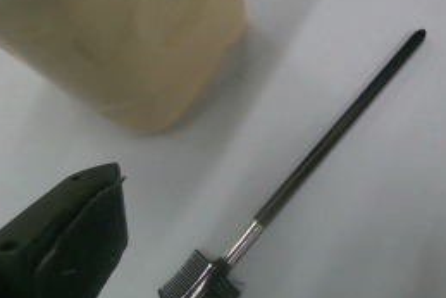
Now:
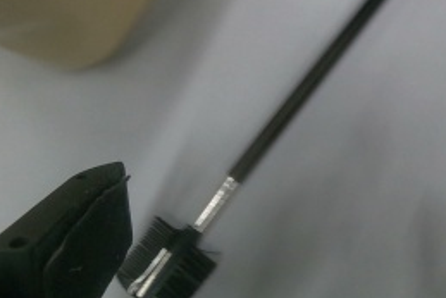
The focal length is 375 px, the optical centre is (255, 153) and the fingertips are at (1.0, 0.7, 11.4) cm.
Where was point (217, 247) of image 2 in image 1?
[242, 278]
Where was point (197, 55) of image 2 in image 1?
[235, 128]
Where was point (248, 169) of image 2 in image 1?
[271, 214]
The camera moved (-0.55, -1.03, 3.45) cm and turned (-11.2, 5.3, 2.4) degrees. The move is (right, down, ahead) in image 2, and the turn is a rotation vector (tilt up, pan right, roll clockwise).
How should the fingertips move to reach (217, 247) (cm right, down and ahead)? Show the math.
Match in image 1: (242, 278)
Lens distortion: small
Corrected for the turn = (242, 278) rotated by (11.2, -5.3, -2.4) degrees = (212, 202)
Disparity in y = 202 − 247 = -45 px
Pixels from centre = 202 − 153 = 49 px
Depth = (focal length × move down − pixels from centre × move ahead) / disparity = (375 × (-1.03) − 49 × 3.45) / (-45) = (-386.25 − 169.05) / (-45) = -555.3 / (-45) = 12.3 cm
Right of the camera = (x − centre x) × depth / focal length = (217 − 255) × 12.3 / 375 = -1.2 cm
Down from the camera = (y − centre y) × depth / focal length = (247 − 153) × 12.3 / 375 = 3.1 cm
From the fingertips = (right, down, depth) − fingertips = (-1.2, 3.1, 12.3) − (1.0, 0.7, 11.4) = (-2.2, 2.4, 0.9) cm
Would closing now pinch that exact spot? no
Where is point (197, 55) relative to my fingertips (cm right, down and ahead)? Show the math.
Match in image 1: (235, 128)
Lens distortion: small
Corrected for the turn = (235, 128) rotated by (11.2, -5.3, -2.4) degrees = (196, 53)
Disparity in y = 53 − 55 = -2 px, too small to triangulate
Depth ≈ 12.9 cm
Right of the camera = (x − centre x) × depth / focal length = (197 − 255) × 12.9 / 375 = -2.0 cm
Down from the camera = (y − centre y) × depth / focal length = (55 − 153) × 12.9 / 375 = -3.4 cm
From the fingertips = (right, down, depth) − fingertips = (-2.0, -3.4, 12.9) − (1.0, 0.7, 11.4) = (-3.0, -4.1, 1.5) cm
Would closing now pinch that exact spot? no
